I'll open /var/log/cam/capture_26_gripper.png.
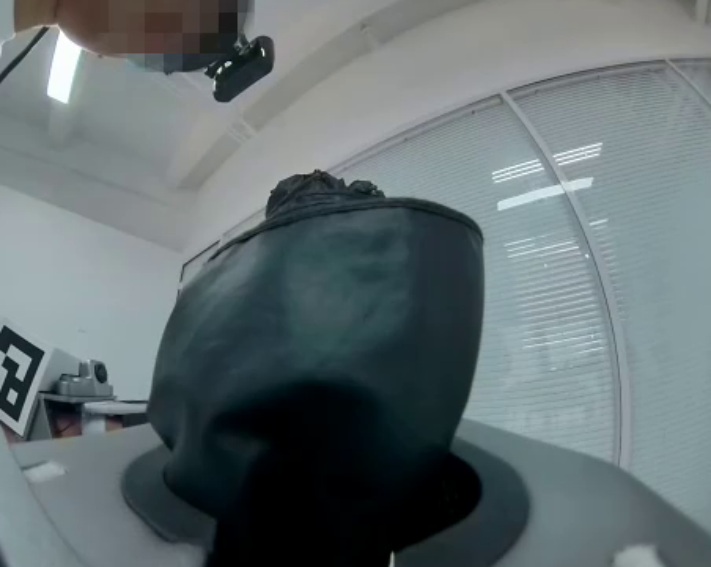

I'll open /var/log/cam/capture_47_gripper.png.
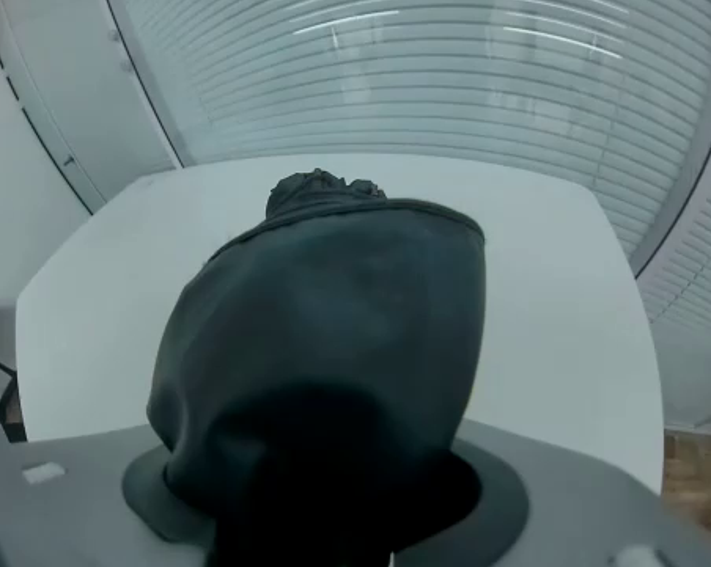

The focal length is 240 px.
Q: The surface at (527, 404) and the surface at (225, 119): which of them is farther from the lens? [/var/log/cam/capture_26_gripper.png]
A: surface at (225, 119)
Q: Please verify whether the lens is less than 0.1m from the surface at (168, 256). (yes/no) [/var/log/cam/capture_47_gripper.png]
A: no
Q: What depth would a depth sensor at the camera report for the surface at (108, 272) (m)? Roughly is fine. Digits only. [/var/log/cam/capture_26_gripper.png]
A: 1.8
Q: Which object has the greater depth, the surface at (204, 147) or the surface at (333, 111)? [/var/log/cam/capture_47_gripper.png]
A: surface at (204, 147)
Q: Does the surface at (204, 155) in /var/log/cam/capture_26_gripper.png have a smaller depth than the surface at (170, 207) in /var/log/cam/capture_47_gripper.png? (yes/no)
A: no
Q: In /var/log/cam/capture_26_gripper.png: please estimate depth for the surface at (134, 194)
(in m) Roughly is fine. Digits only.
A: 2.2
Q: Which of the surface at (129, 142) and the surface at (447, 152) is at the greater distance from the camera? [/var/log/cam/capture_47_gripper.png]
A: surface at (129, 142)
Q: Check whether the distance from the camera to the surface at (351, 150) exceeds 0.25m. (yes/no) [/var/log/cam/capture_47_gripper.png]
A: yes
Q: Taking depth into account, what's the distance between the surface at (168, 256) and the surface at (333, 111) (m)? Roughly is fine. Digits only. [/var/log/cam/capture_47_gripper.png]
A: 0.3
